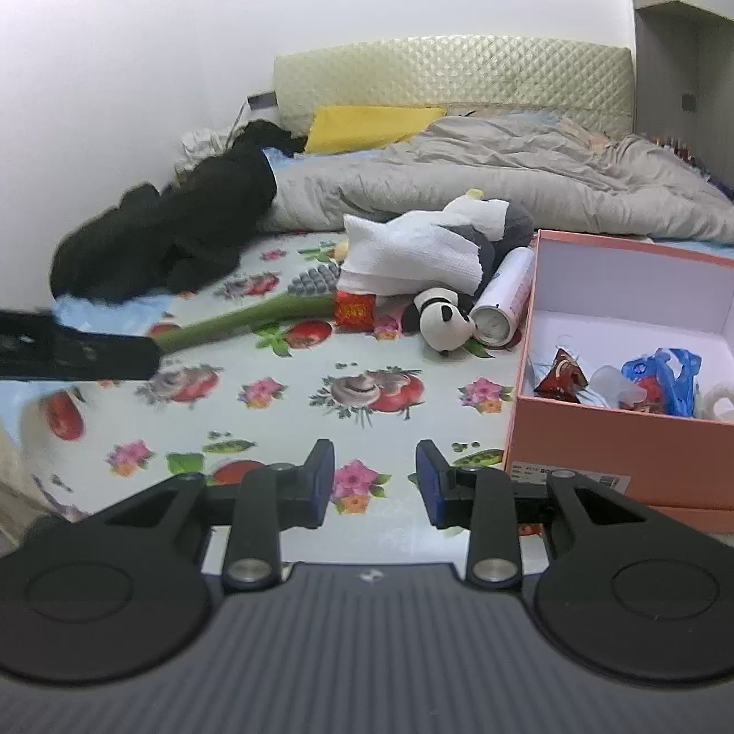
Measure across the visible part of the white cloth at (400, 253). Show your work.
Physical size: about 17.6 cm
Opposite edges: (348, 255), (477, 251)
Size in the image = sqrt((477 - 348)^2 + (255 - 251)^2) = 129 px
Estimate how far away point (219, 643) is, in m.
0.040
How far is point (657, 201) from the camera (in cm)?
72.6
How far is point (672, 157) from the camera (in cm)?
101.9
